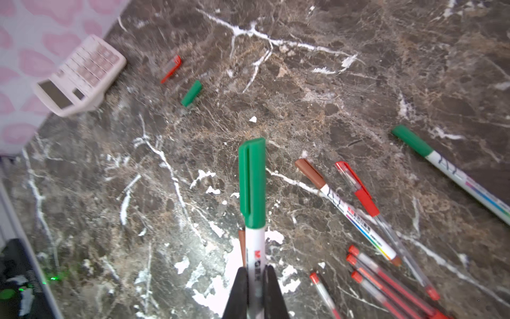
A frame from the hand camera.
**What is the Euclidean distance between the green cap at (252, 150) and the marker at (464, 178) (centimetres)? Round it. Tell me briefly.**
It's about 23 centimeters.

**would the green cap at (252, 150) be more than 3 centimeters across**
no

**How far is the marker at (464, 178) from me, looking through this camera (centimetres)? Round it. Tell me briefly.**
18 centimeters or so.

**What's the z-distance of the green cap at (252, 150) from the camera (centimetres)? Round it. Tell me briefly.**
The green cap at (252, 150) sits about 9 centimeters away.

